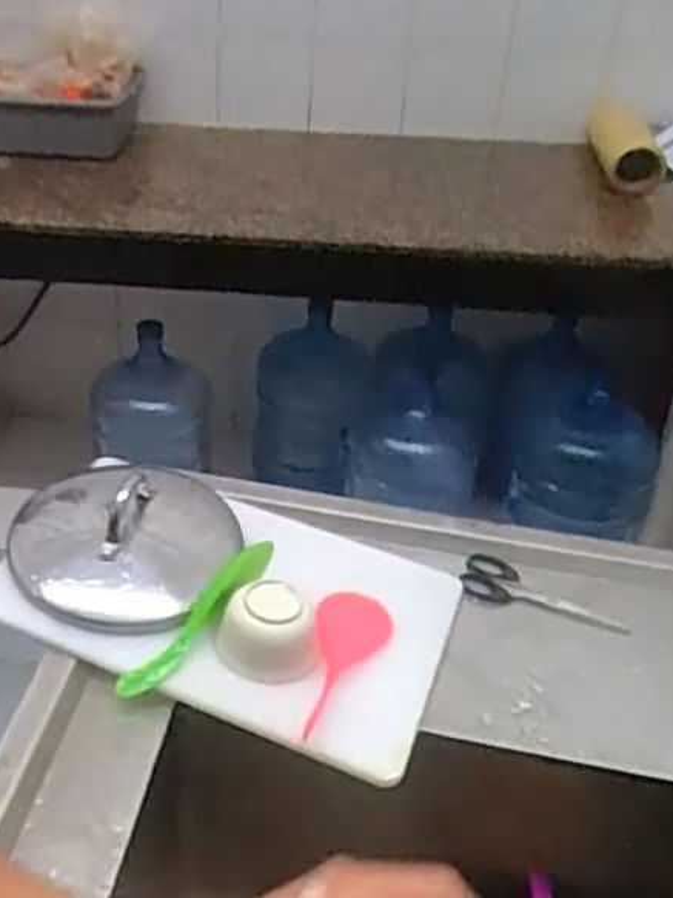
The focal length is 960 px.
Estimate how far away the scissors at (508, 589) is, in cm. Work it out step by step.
Opposite edges: (459, 576), (629, 632)
Physical span across the line of sight: about 17.2 cm
Span in pixels = sqrt((629 - 459)^2 + (632 - 576)^2) = 179 px
Depth = focal length * physical span / span in pixels = 960 * 17.2 / 179 = 92.2 cm
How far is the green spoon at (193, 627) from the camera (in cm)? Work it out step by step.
Opposite edges: (269, 541), (123, 698)
Physical span across the line of sight: about 18.4 cm
Span in pixels = sqrt((269 - 123)^2 + (698 - 541)^2) = 214 px
Depth = focal length * physical span / span in pixels = 960 * 18.4 / 214 = 82.5 cm
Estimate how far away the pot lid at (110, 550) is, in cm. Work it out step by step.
Opposite edges: (5, 545), (244, 545)
Physical span across the line of sight: about 22.9 cm
Span in pixels = 244 - 5 = 239 px
Depth = focal length * physical span / span in pixels = 960 * 22.9 / 239 = 92.0 cm
